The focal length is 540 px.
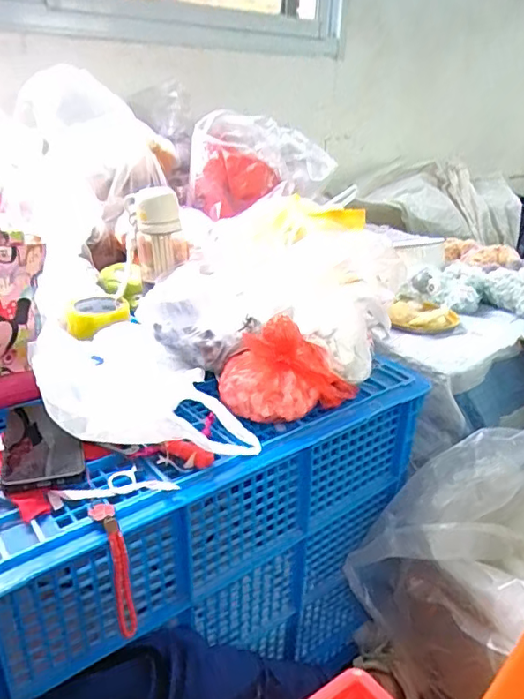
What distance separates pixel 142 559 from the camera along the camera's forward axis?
547mm

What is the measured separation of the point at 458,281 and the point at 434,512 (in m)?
0.475

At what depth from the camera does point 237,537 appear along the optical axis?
62.7cm

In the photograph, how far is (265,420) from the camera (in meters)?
0.641

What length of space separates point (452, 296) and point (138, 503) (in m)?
0.708

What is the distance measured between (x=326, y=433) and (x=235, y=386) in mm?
129

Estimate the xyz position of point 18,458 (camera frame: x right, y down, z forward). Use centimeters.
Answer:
(-34.4, 15.4, 76.4)

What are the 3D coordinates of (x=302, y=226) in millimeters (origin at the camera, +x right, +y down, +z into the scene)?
(60, -183, 803)

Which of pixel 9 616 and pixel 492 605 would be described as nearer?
pixel 9 616

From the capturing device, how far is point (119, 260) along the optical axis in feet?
3.468

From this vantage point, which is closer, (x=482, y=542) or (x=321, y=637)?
(x=482, y=542)

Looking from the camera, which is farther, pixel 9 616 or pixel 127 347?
pixel 127 347

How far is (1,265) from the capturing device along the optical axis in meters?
0.662

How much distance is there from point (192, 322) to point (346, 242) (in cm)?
23.0

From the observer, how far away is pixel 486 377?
822 millimetres

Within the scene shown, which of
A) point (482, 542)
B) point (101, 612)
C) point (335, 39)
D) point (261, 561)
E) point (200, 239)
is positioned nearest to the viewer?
point (101, 612)

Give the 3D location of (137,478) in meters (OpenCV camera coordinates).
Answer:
(-0.133, 0.138, 0.574)

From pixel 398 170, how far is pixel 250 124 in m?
0.682

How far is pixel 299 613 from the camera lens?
0.766 m

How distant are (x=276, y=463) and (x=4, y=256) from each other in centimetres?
42.0

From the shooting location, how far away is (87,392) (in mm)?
631

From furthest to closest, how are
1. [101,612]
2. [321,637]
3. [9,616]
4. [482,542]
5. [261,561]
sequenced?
[321,637], [482,542], [261,561], [101,612], [9,616]

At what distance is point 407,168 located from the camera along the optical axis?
1.733m
